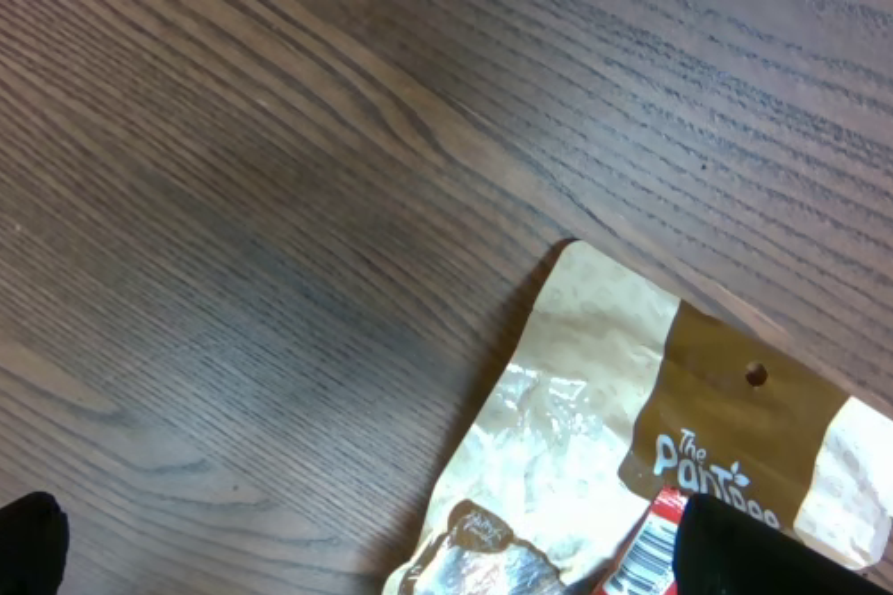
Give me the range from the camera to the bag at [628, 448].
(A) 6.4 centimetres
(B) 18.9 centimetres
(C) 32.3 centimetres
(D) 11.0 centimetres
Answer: B
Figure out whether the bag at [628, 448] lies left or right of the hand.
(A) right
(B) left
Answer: A
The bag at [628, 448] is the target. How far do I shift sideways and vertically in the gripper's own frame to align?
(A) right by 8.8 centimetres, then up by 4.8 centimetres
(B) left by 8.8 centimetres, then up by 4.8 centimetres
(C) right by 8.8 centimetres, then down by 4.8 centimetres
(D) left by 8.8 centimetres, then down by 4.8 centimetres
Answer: C
